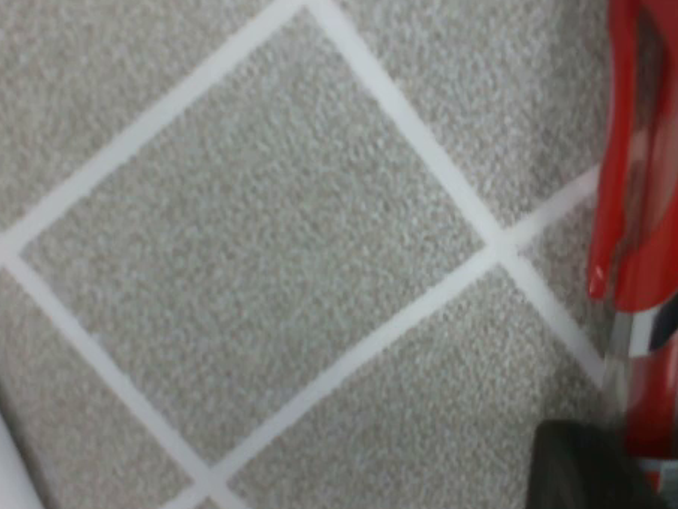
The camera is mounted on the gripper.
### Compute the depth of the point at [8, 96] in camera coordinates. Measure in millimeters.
108 millimeters.

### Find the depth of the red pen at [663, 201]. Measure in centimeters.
10.4 centimeters.

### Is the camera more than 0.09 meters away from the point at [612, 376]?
Yes.

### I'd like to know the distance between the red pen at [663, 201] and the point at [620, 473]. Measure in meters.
0.031 meters.

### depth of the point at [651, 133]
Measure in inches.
4.1 inches.

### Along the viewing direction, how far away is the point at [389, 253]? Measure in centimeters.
11.3 centimeters.

